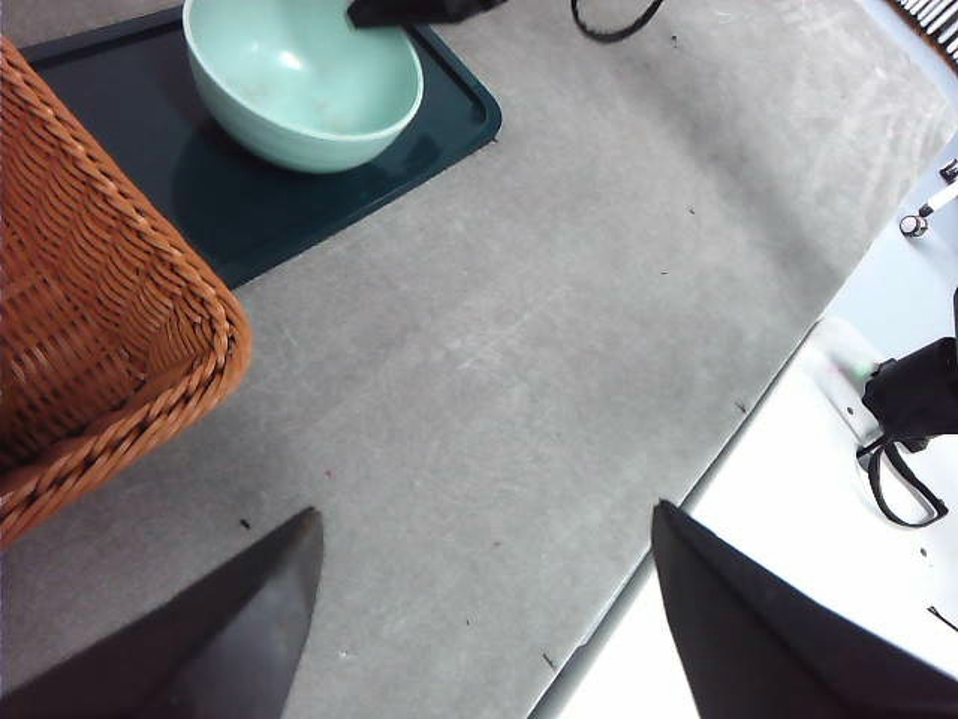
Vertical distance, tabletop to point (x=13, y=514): 6 cm.
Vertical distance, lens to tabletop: 32 cm.
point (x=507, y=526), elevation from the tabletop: 0 cm.
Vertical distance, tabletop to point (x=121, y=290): 3 cm.
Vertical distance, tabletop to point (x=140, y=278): 5 cm.
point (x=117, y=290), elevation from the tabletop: 3 cm.
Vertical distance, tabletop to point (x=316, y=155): 5 cm.
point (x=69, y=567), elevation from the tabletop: 0 cm.
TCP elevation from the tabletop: 21 cm.
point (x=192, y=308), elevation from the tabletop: 6 cm.
